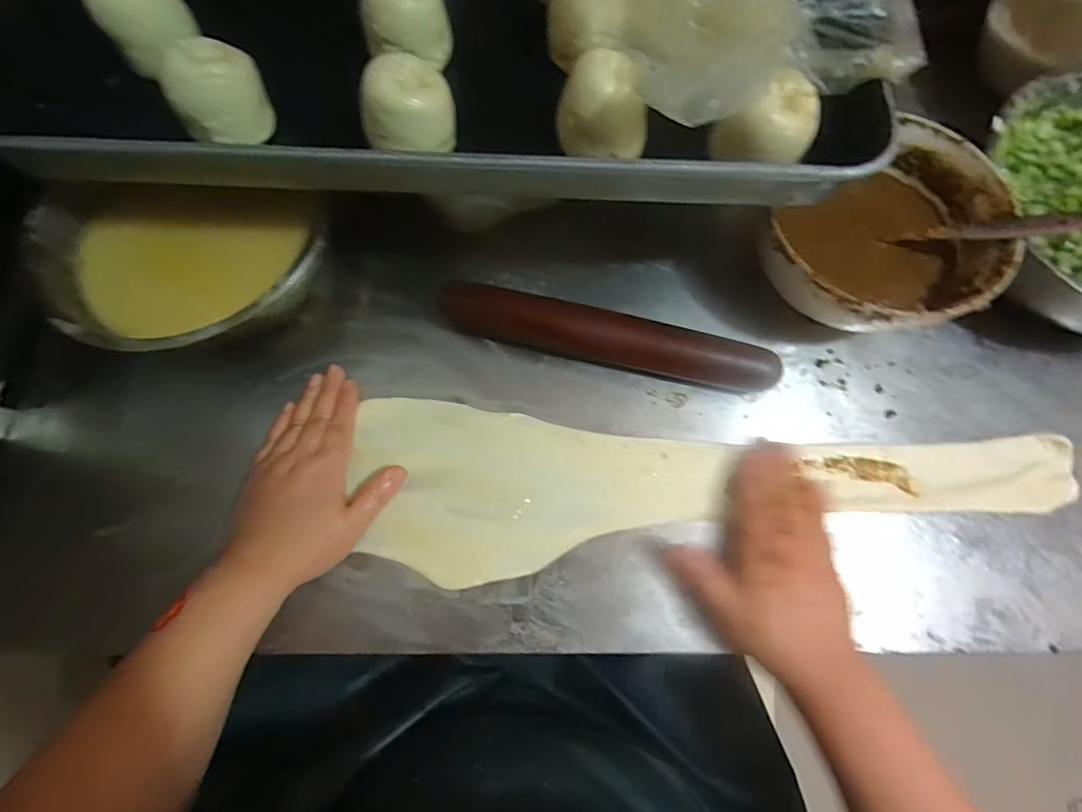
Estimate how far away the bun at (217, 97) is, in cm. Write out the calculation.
Endpoints: (162, 90), (266, 91)
Physical size ≈ 6.9 cm
Size in pixels = √((266 - 162)² + (91 - 90)²) = 104 px
Focal length ≈ 480 px
Distance from the camera = focal length · physical size / size in pixels = 480 · 6.9 / 104 = 31.8 cm
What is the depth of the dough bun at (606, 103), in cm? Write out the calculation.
Endpoints: (601, 47), (601, 158)
Physical size ≈ 7.2 cm
Size in pixels = 158 - 47 = 111 px
Distance from the camera = focal length · physical size / size in pixels = 480 · 7.2 / 111 = 31.1 cm
